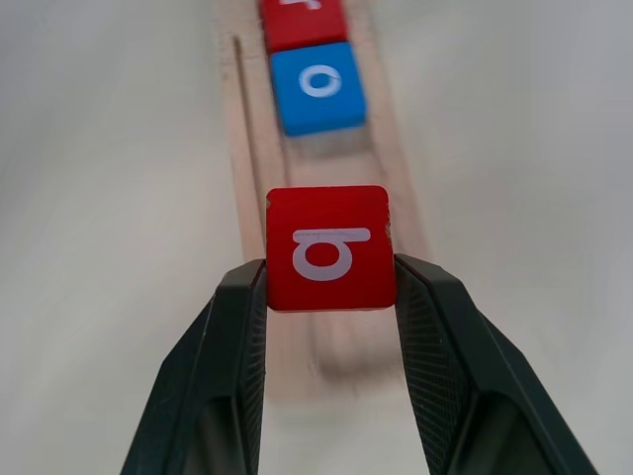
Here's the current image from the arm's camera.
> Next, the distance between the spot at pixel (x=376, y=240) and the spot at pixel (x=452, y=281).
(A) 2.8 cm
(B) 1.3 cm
A
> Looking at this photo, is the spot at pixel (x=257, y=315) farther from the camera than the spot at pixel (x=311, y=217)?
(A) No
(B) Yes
A
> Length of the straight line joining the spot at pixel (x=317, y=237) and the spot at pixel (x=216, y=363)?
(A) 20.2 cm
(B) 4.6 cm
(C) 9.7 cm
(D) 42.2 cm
B
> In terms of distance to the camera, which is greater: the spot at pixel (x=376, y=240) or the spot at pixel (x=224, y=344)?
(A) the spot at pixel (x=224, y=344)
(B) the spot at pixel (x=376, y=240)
B
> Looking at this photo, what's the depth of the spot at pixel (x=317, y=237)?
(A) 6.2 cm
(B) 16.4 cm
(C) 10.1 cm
C
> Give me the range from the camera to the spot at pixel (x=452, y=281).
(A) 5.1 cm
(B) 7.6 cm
B
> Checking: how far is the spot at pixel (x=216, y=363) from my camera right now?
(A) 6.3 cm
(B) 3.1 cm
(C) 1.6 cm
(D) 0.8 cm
A
